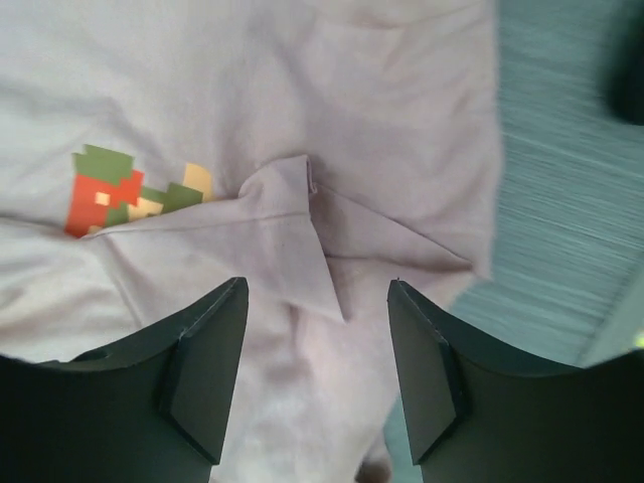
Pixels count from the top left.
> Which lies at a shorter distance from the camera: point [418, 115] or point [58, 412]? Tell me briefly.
Between point [418, 115] and point [58, 412], the one closer to the camera is point [58, 412].
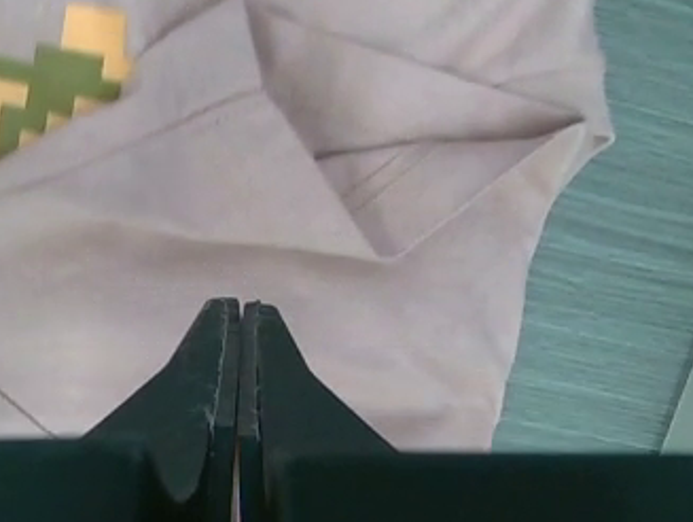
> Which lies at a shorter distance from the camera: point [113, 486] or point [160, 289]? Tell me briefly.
Between point [113, 486] and point [160, 289], the one closer to the camera is point [113, 486].
